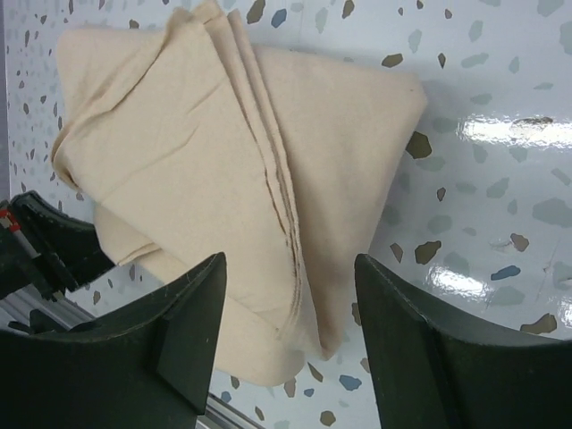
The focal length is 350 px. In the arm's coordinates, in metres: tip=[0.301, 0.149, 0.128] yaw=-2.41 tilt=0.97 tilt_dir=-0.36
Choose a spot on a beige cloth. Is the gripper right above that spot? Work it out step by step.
Beige cloth: pixel (223, 152)
Going straight down, the gripper lands at: (349, 247)
Error right in the picture ~ -0.070 m
Error up in the picture ~ 0.056 m
Picture right, in the arm's axes = (cos(yaw), sin(yaw)) = (cos(-2.41), sin(-2.41)) = (-0.744, -0.668)
Picture up, in the arm's axes = (-sin(yaw), cos(yaw)) = (0.668, -0.744)
Move = error right * picture right + error up * picture up = -0.070 * (-0.744, -0.668) + 0.056 * (0.668, -0.744) = (0.089, 0.005) m
Target = tip + move = (0.301, 0.149) + (0.089, 0.005) = (0.390, 0.154) m
Distance to move = sqrt(0.089**2 + 0.005**2) = 0.089 m
Lined up (within 0.02 m)? 0.089 >= 0.02, so no
